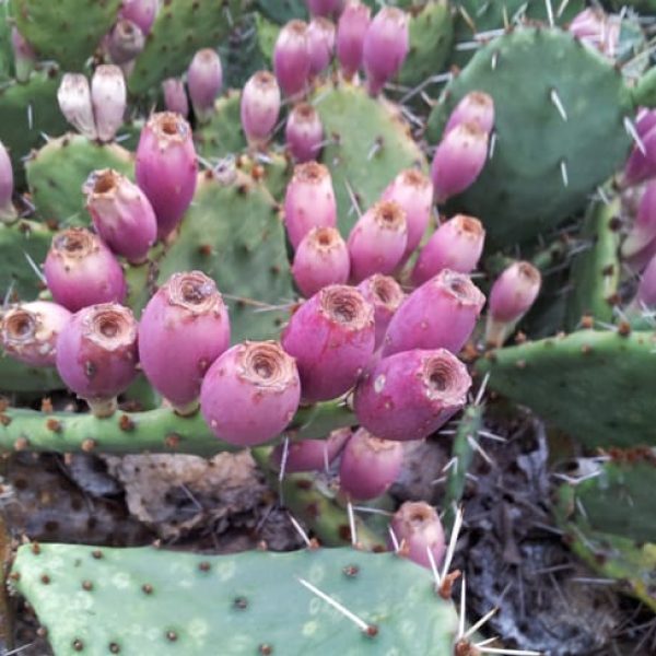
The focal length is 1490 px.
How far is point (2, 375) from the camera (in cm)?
58.4
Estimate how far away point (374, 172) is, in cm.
66.2
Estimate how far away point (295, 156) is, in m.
0.666
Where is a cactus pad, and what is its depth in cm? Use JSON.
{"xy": [540, 129], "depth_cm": 68.0}
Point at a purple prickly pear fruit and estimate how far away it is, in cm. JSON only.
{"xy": [183, 337], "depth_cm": 44.4}
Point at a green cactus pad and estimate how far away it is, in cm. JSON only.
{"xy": [232, 604], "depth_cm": 48.4}
